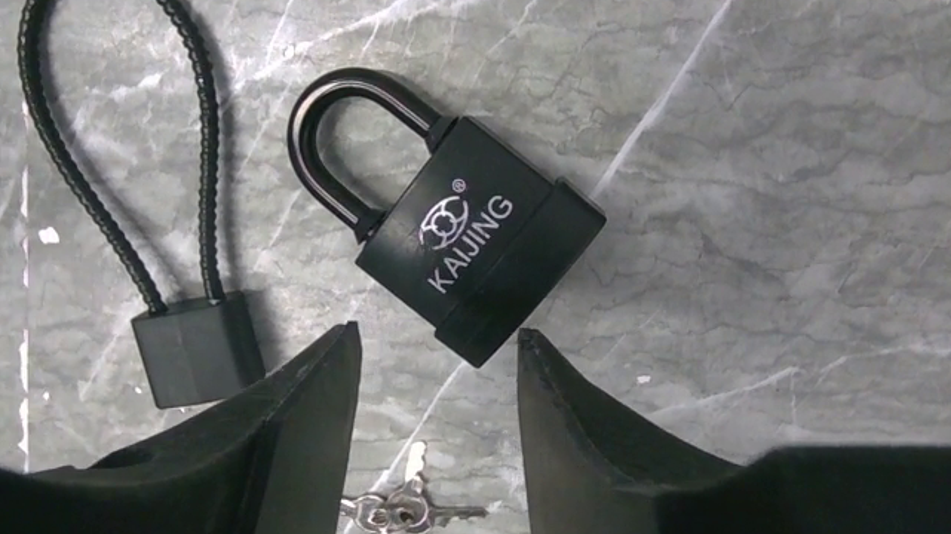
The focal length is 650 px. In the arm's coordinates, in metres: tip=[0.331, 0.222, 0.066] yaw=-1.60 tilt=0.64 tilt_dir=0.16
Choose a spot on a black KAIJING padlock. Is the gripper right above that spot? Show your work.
Black KAIJING padlock: pixel (479, 255)
Where the gripper would land: (455, 299)
Gap right in the image ≈ 0.007 m
Gap up in the image ≈ 0.012 m
Image right, in the arm's axes = (cos(yaw), sin(yaw)) = (cos(-1.60), sin(-1.60)) = (-0.029, -1.000)
Image up, in the arm's axes = (-sin(yaw), cos(yaw)) = (1.000, -0.029)
Move = gap right × image right + gap up × image up = 0.007 × (-0.029, -1.000) + 0.012 × (1.000, -0.029) = (0.012, -0.007) m
Goal = tip + move = (0.331, 0.222) + (0.012, -0.007) = (0.343, 0.215) m
Distance to move = √(0.012² + (-0.007)²) = 0.014 m
Lined up (within 0.02 m)? 0.014 < 0.02, so yes
